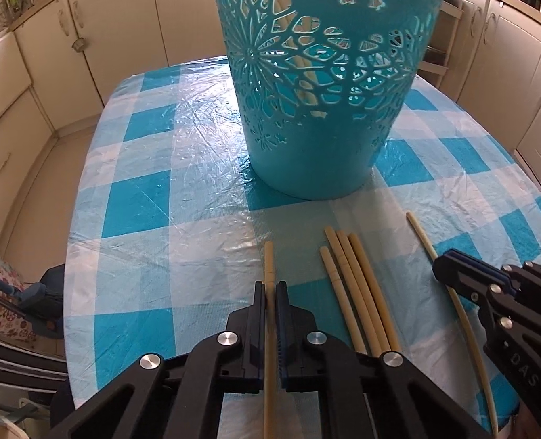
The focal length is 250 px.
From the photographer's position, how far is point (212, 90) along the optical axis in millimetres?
259

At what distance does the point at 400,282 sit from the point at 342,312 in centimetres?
4.4

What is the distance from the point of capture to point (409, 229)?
0.516 ft

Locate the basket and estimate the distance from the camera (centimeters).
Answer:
(308, 85), 9.8 centimeters

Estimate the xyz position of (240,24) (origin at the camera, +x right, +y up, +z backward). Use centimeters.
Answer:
(-1.3, 8.7, -8.5)

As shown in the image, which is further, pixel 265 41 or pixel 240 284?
pixel 240 284

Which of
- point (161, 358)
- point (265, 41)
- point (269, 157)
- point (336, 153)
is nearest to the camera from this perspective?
point (161, 358)

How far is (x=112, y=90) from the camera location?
84.1 centimetres

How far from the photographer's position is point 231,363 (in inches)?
2.62

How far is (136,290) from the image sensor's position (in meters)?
0.131

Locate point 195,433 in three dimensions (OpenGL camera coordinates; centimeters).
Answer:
(-1.6, -4.5, -3.6)

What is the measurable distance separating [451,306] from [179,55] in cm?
109.8

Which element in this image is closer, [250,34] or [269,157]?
[250,34]

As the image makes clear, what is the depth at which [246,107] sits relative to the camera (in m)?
0.132

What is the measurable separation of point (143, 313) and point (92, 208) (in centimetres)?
10.4

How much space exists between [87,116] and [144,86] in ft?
3.349

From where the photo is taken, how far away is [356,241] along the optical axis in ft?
0.490

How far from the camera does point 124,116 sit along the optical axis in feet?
0.773
